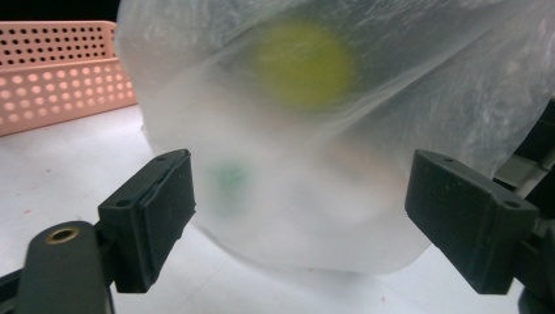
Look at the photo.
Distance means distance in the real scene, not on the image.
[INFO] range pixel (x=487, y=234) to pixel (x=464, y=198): 11 mm
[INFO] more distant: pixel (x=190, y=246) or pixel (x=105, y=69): pixel (x=105, y=69)
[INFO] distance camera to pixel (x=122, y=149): 369 mm
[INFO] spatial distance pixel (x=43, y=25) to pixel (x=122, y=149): 315 mm
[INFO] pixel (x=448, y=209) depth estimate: 81 mm
